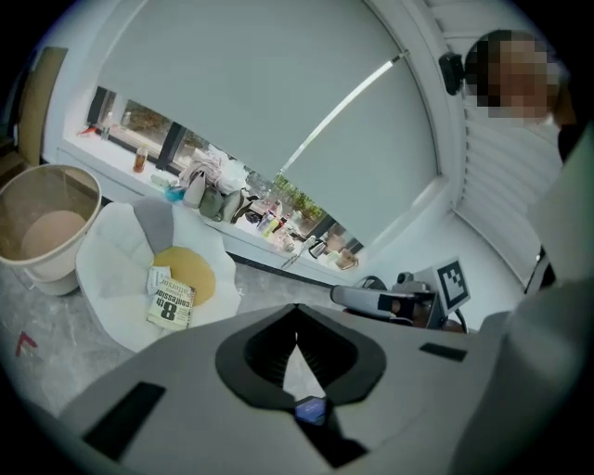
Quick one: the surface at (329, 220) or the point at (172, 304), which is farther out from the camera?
The surface at (329, 220)
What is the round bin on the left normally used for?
holding trash
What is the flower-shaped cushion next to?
the round bin
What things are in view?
window blinds, bin, flower-shaped cushion, gripper, person, windowsill clutter
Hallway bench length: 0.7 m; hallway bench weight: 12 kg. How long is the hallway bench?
The hallway bench is 0.7 m long.
